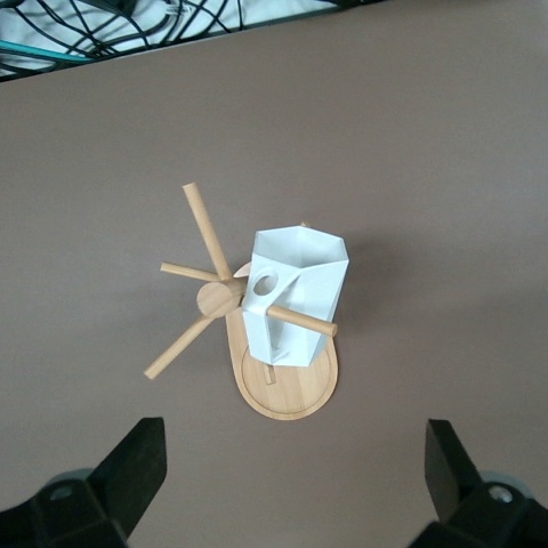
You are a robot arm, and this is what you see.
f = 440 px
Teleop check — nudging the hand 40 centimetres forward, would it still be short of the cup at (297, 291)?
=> no
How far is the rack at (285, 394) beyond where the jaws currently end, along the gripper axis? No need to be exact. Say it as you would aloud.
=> forty-one centimetres
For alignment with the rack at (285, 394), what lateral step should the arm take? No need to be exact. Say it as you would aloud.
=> left: four centimetres
